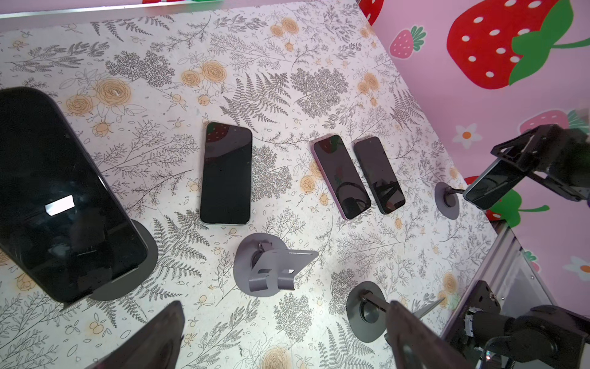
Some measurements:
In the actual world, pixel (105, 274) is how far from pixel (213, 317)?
about 13.1 centimeters
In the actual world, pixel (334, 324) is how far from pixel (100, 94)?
about 44.2 centimeters
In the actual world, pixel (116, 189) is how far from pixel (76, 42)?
about 20.3 centimeters
